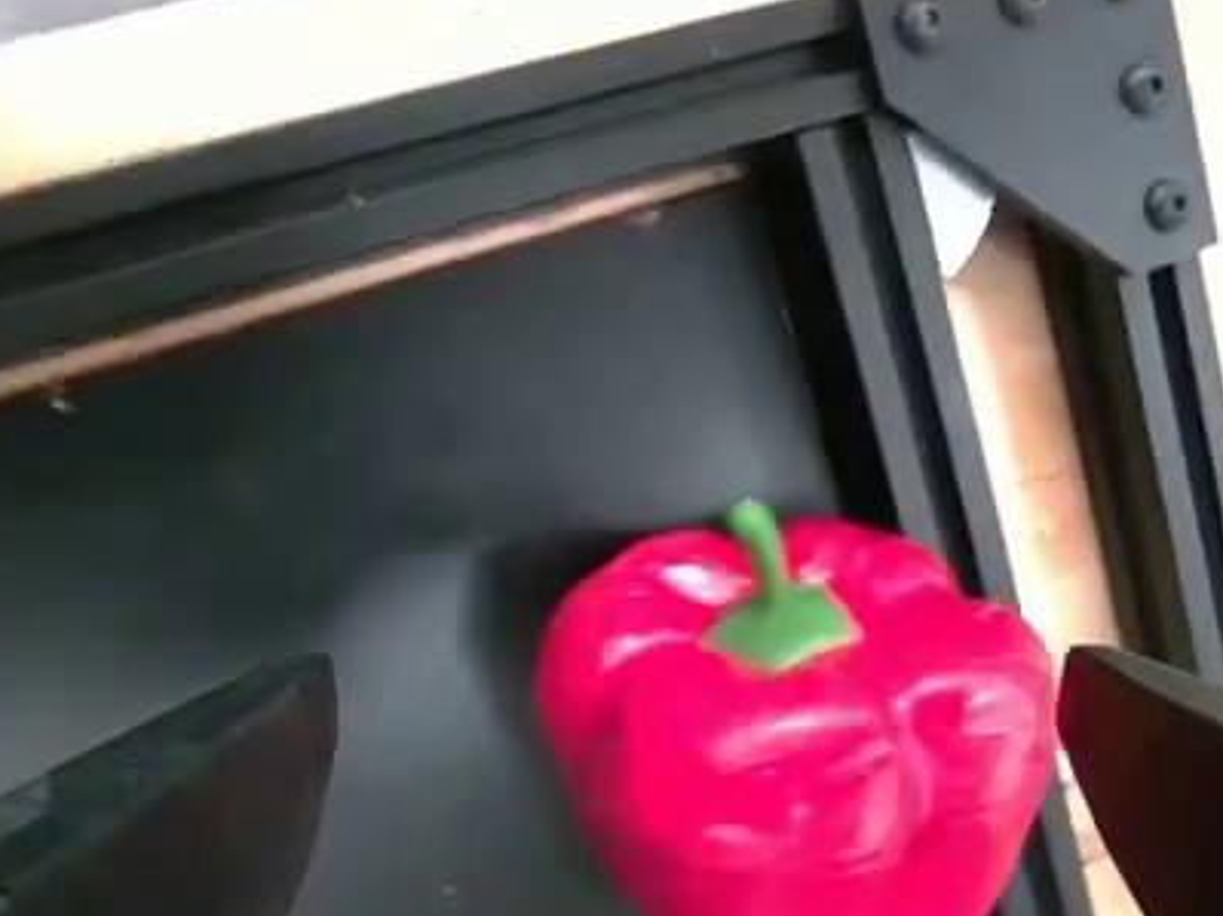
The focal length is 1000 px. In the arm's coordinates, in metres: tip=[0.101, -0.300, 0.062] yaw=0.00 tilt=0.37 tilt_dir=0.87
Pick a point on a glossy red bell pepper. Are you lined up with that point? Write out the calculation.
Glossy red bell pepper: at (792, 770)
Spot straight below the gripper: (635, 630)
Offset right in the picture ≈ 0.016 m
Offset up in the picture ≈ -0.015 m
Picture right, in the arm's axes = (cos(yaw), sin(yaw)) = (cos(0.00), sin(0.00)) = (1.000, 0.000)
Picture up, in the arm's axes = (-sin(yaw), cos(yaw)) = (0.000, 1.000)
Move = offset right × picture right + offset up × picture up = 0.016 × (1.000, 0.000) + (-0.015) × (0.000, 1.000) = (0.016, -0.015) m
Target = tip + move = (0.101, -0.300) + (0.016, -0.015) = (0.117, -0.315) m
Length of the move = √(0.016² + (-0.015)²) = 0.022 m
Lined up (within 0.02 m)? 0.022 ≥ 0.02, so no
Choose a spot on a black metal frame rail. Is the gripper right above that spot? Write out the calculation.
Black metal frame rail: at (927, 366)
Spot straight below the gripper: (635, 630)
Offset right in the picture ≈ 0.062 m
Offset up in the picture ≈ 0.041 m
Picture right, in the arm's axes = (cos(yaw), sin(yaw)) = (cos(0.00), sin(0.00)) = (1.000, 0.000)
Picture up, in the arm's axes = (-sin(yaw), cos(yaw)) = (0.000, 1.000)
Move = offset right × picture right + offset up × picture up = 0.062 × (1.000, 0.000) + 0.041 × (0.000, 1.000) = (0.062, 0.041) m
Target = tip + move = (0.101, -0.300) + (0.062, 0.041) = (0.163, -0.259) m
Length of the move = √(0.062² + 0.041²) = 0.074 m
Lined up (within 0.02 m)? 0.074 ≥ 0.02, so no
